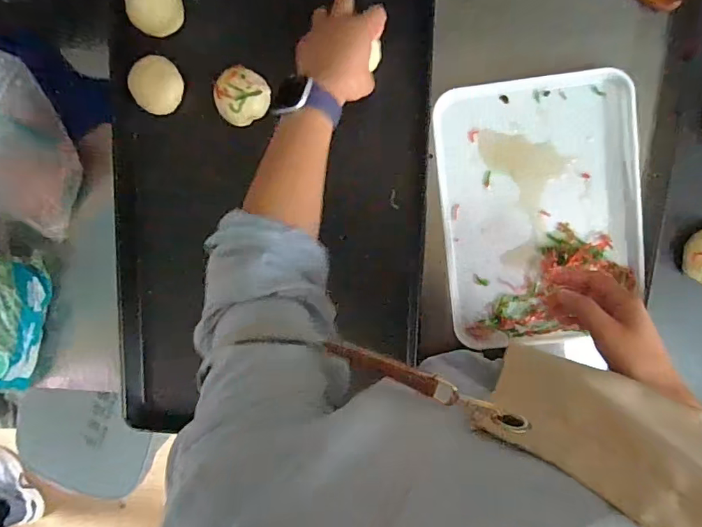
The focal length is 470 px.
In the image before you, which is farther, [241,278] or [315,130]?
[315,130]

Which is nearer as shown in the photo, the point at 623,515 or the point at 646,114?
the point at 623,515

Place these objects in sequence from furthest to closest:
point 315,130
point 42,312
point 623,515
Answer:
point 42,312 → point 315,130 → point 623,515

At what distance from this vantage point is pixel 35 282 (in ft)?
2.062

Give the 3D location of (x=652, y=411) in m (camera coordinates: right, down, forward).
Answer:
(0.202, 0.099, 0.302)

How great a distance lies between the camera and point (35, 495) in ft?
5.249

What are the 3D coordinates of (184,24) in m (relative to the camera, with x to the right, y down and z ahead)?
(-0.207, -0.300, 0.608)

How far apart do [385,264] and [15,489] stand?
164.0 cm

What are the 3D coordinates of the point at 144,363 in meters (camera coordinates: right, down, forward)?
(-0.285, 0.139, 0.674)

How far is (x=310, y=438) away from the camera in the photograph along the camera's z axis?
0.226 metres

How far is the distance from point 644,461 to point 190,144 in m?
0.604

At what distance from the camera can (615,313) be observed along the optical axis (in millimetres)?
428

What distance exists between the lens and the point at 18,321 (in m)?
0.617

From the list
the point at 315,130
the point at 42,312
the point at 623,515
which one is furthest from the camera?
the point at 42,312

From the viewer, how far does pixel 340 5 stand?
529mm

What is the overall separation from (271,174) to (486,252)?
0.302 m

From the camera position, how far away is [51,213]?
23.81 inches

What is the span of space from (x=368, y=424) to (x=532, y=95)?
0.481 m

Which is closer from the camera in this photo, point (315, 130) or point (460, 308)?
point (315, 130)

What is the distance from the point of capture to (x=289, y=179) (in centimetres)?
43.8

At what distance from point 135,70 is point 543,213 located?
1.739 feet

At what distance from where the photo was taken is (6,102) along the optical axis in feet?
1.535

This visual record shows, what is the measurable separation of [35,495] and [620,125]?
1943mm
